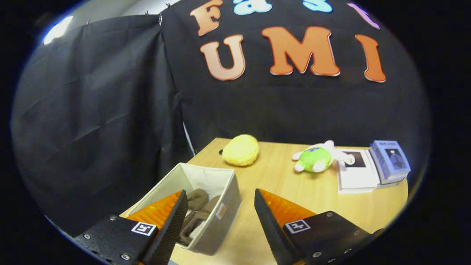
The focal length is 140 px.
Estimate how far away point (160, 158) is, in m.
1.05
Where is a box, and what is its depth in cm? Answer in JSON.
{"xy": [188, 178], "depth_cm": 44.3}
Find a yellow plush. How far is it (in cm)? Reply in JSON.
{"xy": [241, 150], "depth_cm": 58.7}
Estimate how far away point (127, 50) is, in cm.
76.7
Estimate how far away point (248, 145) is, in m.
0.60
